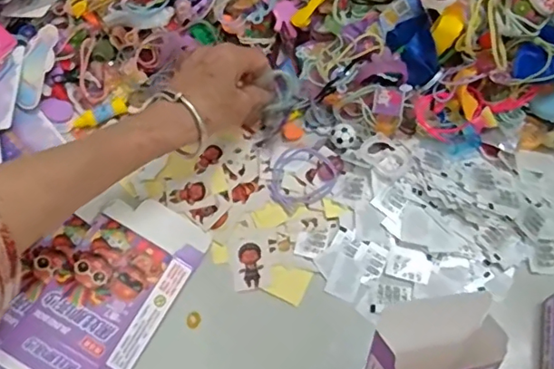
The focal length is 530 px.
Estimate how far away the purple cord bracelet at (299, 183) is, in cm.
44.6
